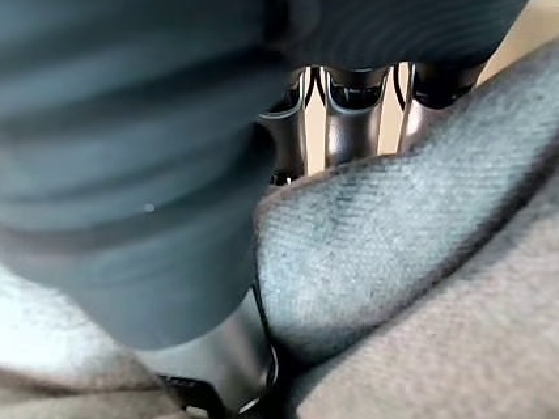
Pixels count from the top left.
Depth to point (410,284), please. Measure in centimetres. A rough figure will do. ~6 cm.
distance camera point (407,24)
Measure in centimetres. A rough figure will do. ~6 cm.
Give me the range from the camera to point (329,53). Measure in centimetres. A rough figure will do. ~6 cm.
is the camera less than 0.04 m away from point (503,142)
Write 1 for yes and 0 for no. 0
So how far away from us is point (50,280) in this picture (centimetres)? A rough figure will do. ~5 cm.
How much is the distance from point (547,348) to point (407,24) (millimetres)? ~50 mm.
